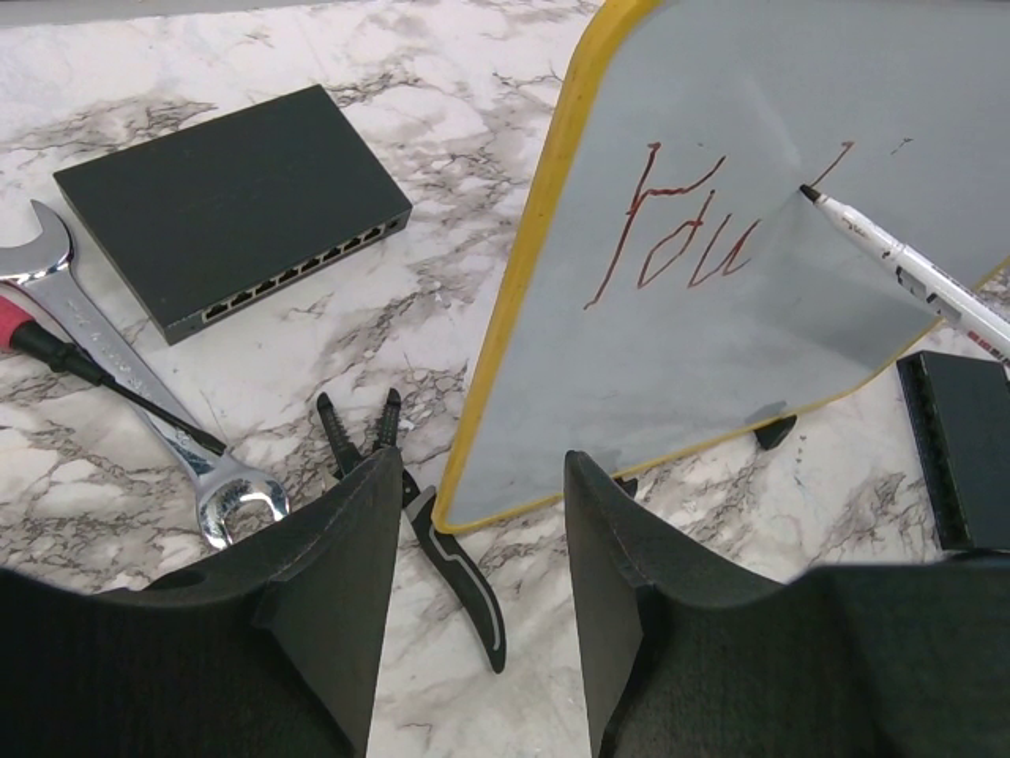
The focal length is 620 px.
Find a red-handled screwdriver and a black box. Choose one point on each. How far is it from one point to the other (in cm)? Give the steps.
Red-handled screwdriver: pixel (22, 332), depth: about 28.9 cm
Black box: pixel (218, 212), depth: about 33.6 cm
Difference in the image plane: about 10.0 cm
Depth difference = 33.6 - 28.9 = 4.7 cm
Straight-line distance = sqrt(difference in the image plane^2 + depth difference^2) = sqrt(10.0^2 + 4.7^2) = 11.0 cm
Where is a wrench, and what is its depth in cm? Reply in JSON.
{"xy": [40, 267], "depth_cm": 31.0}
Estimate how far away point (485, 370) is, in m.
0.21
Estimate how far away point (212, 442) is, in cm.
30.9
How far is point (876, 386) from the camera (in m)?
0.51
